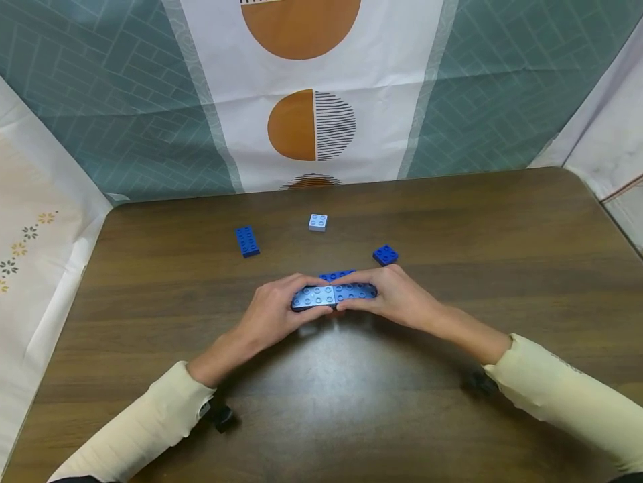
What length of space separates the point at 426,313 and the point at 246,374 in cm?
29.0

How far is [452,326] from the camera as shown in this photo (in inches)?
15.31

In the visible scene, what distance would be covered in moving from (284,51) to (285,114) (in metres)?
0.103

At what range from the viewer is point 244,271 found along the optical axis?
0.585 meters

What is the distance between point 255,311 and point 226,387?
0.155 meters

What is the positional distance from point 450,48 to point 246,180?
0.419 meters

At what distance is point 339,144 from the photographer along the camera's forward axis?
0.581m

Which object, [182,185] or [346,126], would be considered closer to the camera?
[346,126]

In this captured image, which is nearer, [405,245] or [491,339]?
[491,339]

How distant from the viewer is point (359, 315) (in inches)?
20.79

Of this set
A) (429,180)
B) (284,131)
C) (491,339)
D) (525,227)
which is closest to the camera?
(491,339)

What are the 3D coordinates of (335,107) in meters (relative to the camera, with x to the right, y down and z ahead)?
(0.022, -0.243, 0.522)

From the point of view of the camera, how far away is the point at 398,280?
0.416 m

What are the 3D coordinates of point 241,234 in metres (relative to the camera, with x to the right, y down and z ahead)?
(-0.156, -0.016, 0.605)

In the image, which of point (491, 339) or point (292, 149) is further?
point (292, 149)

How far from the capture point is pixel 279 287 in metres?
0.432

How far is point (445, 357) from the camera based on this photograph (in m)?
0.489

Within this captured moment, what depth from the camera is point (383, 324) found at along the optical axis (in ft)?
1.717

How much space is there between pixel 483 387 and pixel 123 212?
75.9 cm

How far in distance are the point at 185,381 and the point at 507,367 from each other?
37.2cm

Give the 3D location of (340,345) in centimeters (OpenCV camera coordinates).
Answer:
(3.0, 18.2, 50.4)

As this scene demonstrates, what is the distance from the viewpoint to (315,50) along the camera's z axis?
17.73 inches

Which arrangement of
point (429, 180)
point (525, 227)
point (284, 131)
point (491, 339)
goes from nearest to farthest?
point (491, 339) → point (284, 131) → point (525, 227) → point (429, 180)
